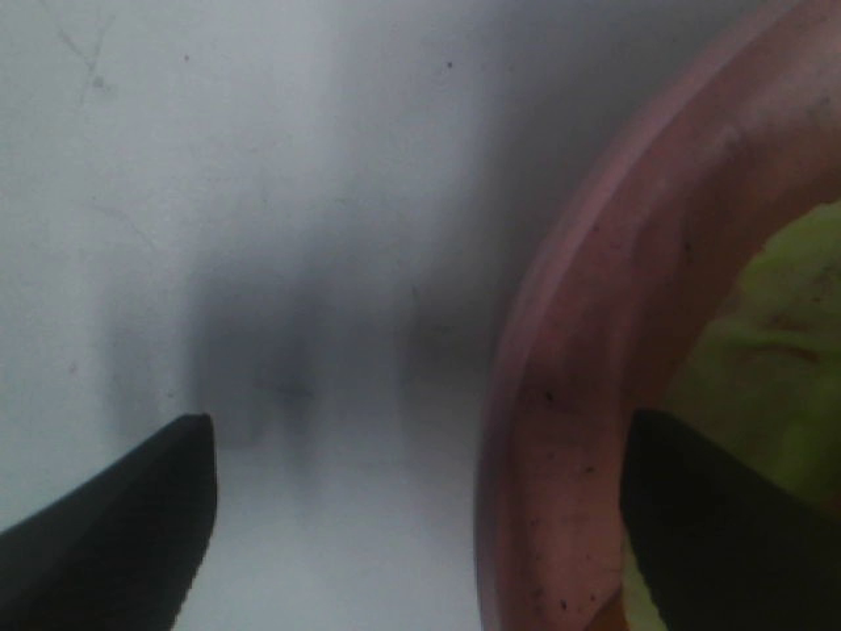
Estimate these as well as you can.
[request] In this image, is the sandwich @ (x=775, y=342) less than 12 centimetres from the tips of the fingers? Write 1 for yes and 0 for no.
[reply] 1
[request] Where do I need to move, side to side and up and down, to be pointing at the pink plate @ (x=578, y=342)? Use centimeters. Roughly is fine. Say it as you would aloud.
[reply] Right by three centimetres; up by two centimetres
[request] Report the depth value at the pink plate @ (x=578, y=342). Use centimeters. Roughly is fine. Say it as you would aloud.
[reply] Thirteen centimetres
